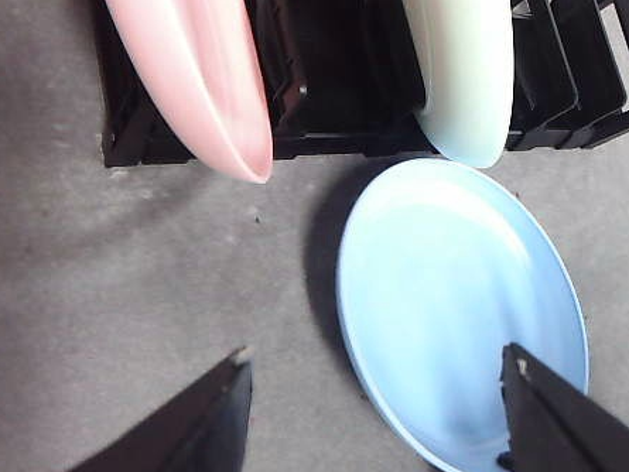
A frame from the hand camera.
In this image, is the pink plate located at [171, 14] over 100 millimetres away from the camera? yes
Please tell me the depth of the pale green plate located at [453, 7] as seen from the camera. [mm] The pale green plate located at [453, 7] sits about 282 millimetres away.
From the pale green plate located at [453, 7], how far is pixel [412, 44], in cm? Around 7.7 centimetres.
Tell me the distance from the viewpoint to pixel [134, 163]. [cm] The depth is 35.2 centimetres.
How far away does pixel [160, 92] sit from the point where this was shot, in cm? About 23.3 centimetres from the camera.
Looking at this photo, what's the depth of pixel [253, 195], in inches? Looks like 15.1 inches.
